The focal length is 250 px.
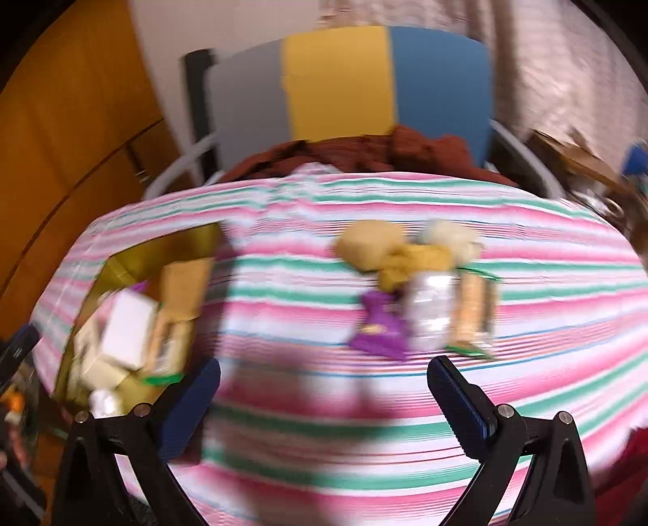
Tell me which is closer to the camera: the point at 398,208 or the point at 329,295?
the point at 329,295

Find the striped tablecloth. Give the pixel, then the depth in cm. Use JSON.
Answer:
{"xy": [284, 316], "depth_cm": 25.6}

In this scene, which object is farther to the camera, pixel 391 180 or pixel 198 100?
pixel 198 100

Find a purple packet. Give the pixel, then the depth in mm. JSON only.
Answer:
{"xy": [379, 328], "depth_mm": 208}

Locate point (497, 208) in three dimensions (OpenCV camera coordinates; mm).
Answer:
(282, -121, 319)

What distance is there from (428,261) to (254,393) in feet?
0.65

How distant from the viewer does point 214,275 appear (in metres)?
0.25

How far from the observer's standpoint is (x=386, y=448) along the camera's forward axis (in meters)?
0.17

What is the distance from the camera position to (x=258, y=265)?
0.30 meters

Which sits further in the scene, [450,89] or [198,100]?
[198,100]

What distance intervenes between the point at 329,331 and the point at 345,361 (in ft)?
0.12

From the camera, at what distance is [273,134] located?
84.5cm

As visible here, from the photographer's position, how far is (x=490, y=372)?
0.19 meters

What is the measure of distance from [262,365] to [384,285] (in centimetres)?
14.3

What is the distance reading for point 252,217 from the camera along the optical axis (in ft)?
1.25

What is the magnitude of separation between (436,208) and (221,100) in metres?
0.98

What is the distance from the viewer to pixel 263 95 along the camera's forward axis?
0.74m

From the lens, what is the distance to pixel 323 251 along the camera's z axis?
309 millimetres

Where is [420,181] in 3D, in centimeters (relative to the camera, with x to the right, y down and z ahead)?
(16.5, -17.3, 37.8)
